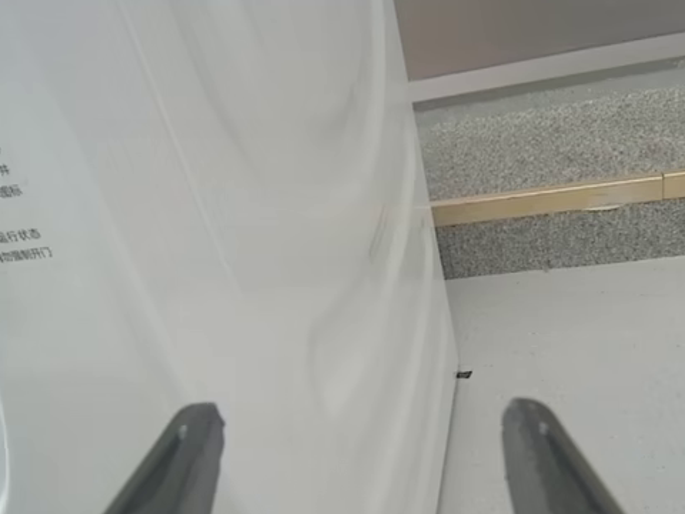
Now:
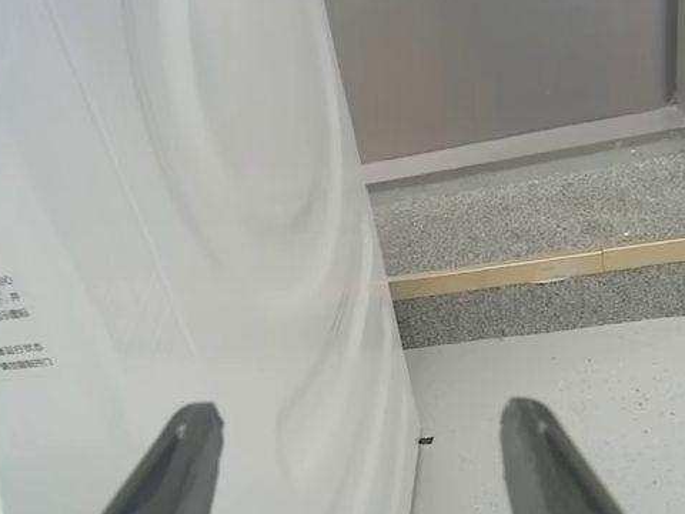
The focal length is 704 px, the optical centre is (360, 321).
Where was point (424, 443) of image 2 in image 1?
[462, 377]
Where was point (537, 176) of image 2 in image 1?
[590, 96]
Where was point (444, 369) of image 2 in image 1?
[484, 301]
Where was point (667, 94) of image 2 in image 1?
out of view
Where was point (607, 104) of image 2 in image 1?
[671, 19]
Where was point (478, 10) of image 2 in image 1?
out of view
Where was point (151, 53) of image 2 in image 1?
out of view
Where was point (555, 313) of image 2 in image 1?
[605, 244]
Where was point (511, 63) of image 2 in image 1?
out of view
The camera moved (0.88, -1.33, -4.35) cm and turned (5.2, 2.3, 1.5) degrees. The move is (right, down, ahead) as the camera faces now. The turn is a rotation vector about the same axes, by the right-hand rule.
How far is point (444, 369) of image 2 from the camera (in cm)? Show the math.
In image 1: (484, 301)
Lens distortion: small
Without the rotation = (484, 301) rotated by (-5.2, -2.3, -1.5) degrees = (455, 362)
Shift in x = 455 − 444 = 11 px
Pixels from centre = 455 − 360 = 95 px
Depth = (focal length × move right − pixels from centre × move ahead) / shift = (704 × 0.88 − 95 × (-4.35)) / 11 = (619.52 − (-413.25)) / 11 = 1032.77 / 11 = 93.9 cm
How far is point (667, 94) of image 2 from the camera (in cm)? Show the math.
In image 1: out of view, so can't triangulate
Depth by eye ≈ 107.6 cm
